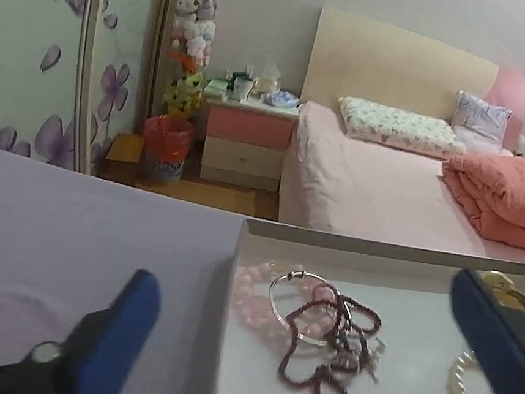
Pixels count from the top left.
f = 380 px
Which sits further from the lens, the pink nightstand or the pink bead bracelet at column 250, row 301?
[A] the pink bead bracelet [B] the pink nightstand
[B]

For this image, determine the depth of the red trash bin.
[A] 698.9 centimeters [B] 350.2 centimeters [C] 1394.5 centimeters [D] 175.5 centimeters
[D]

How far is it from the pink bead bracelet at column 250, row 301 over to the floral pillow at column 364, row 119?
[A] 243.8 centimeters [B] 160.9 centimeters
[B]

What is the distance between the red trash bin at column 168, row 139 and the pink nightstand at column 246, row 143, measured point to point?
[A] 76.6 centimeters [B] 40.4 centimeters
[B]

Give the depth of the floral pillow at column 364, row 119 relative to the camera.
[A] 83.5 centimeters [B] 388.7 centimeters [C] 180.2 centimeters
[C]

